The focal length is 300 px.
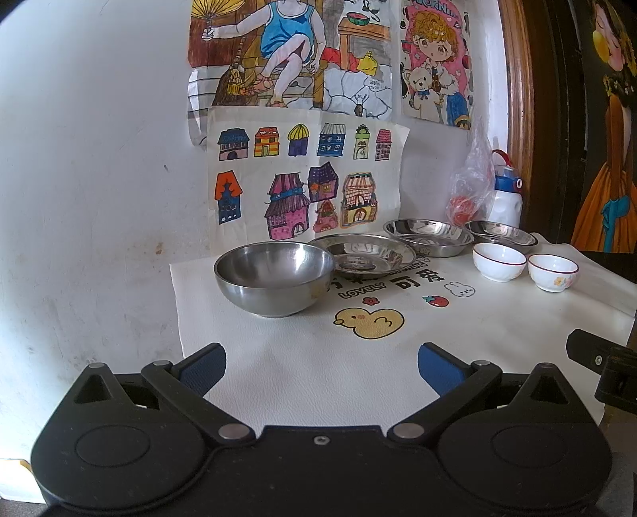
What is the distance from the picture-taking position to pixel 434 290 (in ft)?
1.186

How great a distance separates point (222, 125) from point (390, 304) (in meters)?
0.343

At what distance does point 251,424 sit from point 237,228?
33.9cm

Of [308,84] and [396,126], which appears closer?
[308,84]

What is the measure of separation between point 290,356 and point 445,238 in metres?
0.393

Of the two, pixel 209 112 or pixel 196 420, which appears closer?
pixel 196 420

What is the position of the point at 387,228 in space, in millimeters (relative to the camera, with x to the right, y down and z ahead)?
(117, -80, 513)

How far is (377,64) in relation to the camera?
45.1cm

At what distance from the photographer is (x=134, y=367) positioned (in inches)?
17.46

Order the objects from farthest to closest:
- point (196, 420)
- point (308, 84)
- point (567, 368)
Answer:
point (308, 84) > point (567, 368) > point (196, 420)

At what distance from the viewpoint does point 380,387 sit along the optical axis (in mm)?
214

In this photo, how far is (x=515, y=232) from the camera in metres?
0.527

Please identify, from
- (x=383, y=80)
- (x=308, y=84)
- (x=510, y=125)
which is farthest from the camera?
(x=510, y=125)

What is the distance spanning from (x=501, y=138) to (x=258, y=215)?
668 millimetres

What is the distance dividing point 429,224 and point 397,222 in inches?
2.48

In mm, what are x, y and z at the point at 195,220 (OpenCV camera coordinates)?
(-191, -82, 419)

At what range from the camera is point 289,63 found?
1.268 feet

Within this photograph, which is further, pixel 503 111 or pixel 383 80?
pixel 503 111

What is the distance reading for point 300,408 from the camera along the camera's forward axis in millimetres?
194

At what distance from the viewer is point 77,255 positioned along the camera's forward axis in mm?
339

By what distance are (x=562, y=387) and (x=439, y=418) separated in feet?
0.153

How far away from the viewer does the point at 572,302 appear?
31.4 centimetres

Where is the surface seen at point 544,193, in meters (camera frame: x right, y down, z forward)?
(0.644, -0.234, 0.656)
